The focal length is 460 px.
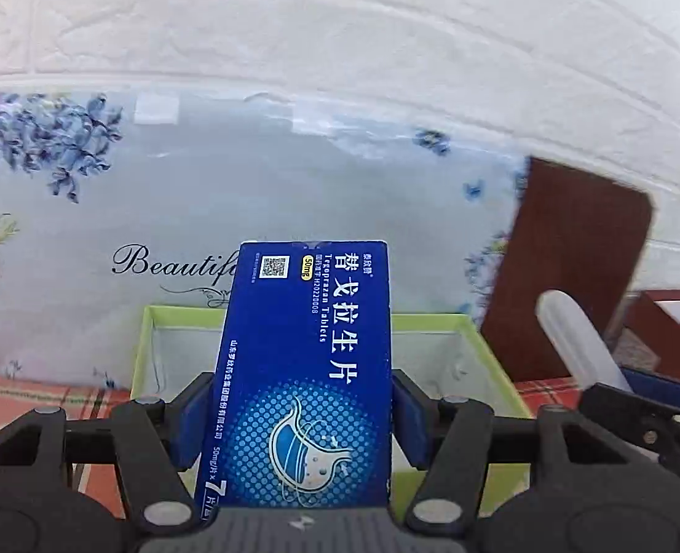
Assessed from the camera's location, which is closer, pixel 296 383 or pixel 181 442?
pixel 181 442

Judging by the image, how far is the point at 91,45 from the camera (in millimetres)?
258

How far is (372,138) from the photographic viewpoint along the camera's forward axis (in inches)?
12.68

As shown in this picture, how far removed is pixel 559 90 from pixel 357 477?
384mm

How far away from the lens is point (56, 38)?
24.8cm

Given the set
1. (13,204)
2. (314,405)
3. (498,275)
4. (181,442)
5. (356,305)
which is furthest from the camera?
(498,275)

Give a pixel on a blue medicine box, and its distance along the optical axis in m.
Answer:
(307,374), 0.130 m

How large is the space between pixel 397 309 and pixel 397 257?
0.171 feet

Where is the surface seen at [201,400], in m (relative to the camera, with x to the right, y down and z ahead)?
(-0.038, 0.035, 0.120)

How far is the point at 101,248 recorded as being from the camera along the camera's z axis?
1.021 feet

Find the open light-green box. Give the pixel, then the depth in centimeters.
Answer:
[479,348], 38.5 centimeters

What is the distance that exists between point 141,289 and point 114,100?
0.486 ft

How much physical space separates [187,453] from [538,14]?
0.402 meters

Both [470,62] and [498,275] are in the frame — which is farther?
[498,275]

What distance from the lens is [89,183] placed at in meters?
0.285

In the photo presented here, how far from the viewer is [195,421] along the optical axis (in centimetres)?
11.2

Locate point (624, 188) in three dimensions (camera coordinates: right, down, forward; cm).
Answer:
(29.8, -8.9, 40.3)

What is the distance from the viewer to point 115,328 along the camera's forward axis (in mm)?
349

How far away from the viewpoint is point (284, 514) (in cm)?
6.1
